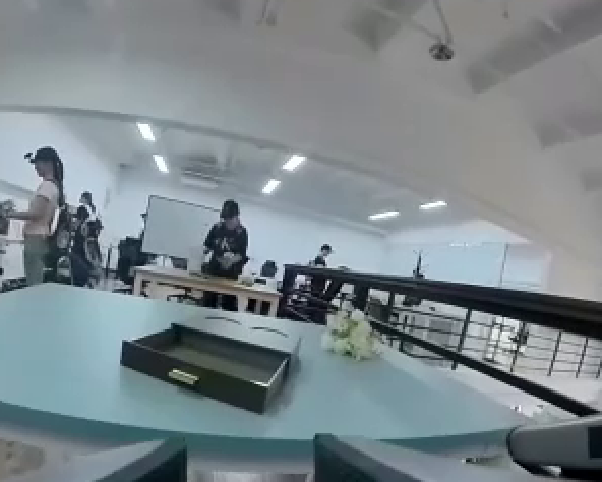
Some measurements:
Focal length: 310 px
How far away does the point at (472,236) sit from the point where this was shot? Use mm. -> 5489 millimeters
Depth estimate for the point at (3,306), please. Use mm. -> 471 millimeters
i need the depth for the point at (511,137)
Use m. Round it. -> 3.78 meters
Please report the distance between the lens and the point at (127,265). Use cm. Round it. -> 407 centimeters
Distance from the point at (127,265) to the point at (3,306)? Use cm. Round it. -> 408 centimeters
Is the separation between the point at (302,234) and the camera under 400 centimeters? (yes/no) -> no
